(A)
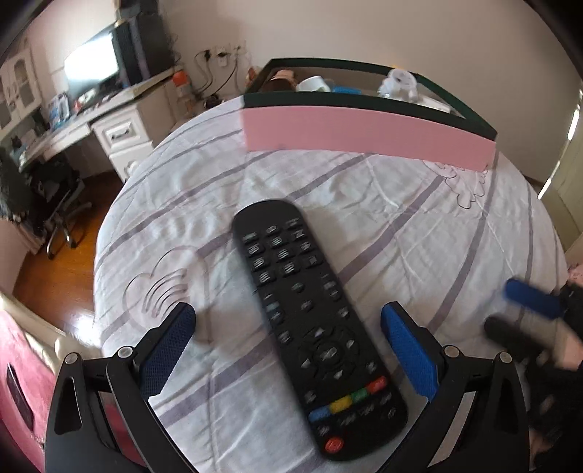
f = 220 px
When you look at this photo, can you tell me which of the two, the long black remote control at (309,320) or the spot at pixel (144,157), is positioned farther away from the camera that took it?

The spot at pixel (144,157)

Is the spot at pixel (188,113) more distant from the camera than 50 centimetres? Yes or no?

Yes

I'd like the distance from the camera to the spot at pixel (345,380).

8.0 centimetres

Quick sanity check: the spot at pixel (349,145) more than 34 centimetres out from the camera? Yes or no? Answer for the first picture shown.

No

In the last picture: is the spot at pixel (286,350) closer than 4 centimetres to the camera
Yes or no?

No

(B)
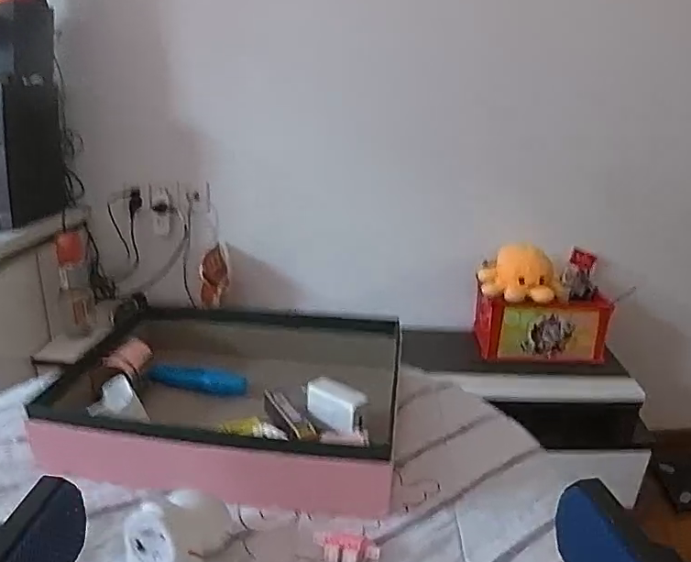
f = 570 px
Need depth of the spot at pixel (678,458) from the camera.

153.0 centimetres

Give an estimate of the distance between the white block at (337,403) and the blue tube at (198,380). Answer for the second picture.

15.1 centimetres

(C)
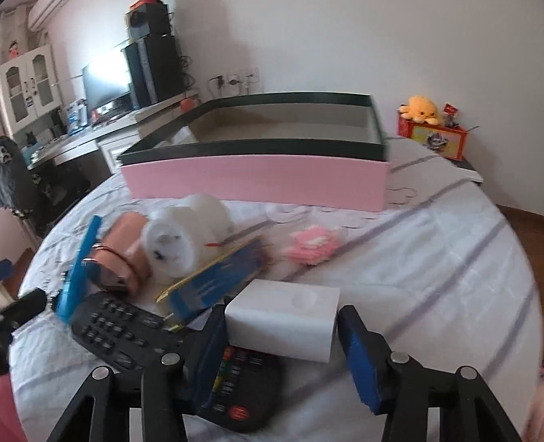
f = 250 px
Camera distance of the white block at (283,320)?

9.7 centimetres

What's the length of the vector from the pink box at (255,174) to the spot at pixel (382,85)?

120.0 centimetres

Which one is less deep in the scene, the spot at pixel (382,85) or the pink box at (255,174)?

The pink box at (255,174)

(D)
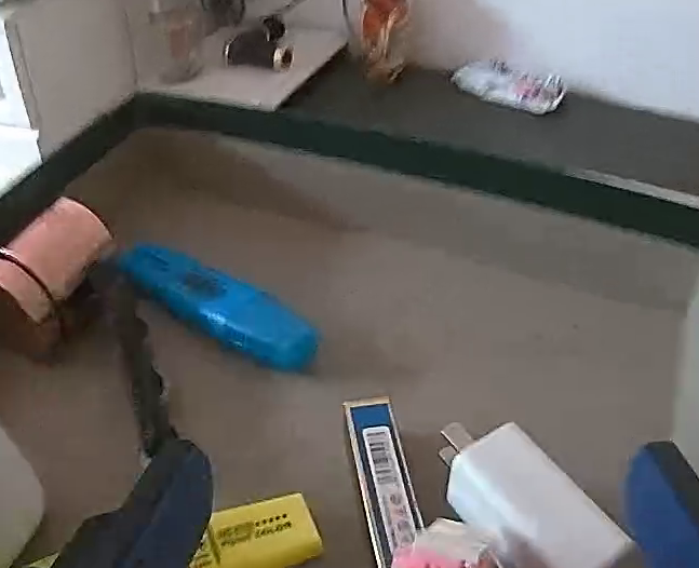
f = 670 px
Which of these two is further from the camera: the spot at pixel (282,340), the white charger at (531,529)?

The spot at pixel (282,340)

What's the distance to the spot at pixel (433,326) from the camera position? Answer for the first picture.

9.8 centimetres

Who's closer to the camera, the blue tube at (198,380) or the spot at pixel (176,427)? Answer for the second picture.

The spot at pixel (176,427)

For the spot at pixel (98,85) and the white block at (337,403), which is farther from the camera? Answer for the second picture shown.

The spot at pixel (98,85)

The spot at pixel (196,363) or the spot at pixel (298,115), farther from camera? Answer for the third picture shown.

The spot at pixel (298,115)

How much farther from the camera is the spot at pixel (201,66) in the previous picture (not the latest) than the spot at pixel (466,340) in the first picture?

110.2 centimetres

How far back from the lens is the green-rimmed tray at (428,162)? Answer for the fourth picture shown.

27.1 centimetres

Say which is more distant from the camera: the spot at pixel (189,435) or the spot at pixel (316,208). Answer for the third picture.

The spot at pixel (316,208)

